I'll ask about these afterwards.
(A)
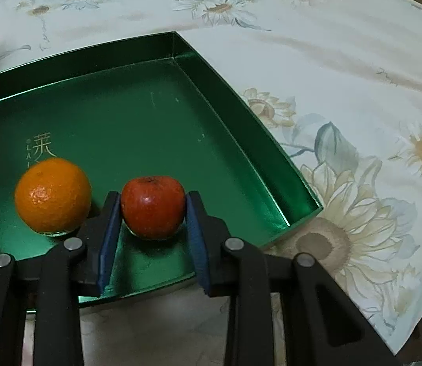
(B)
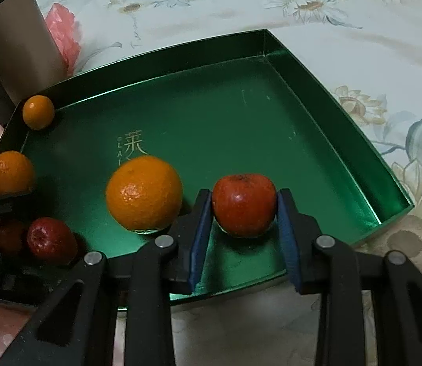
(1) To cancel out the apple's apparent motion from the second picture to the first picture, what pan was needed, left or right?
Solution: left
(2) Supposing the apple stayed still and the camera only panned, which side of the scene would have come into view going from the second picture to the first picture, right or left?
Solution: right
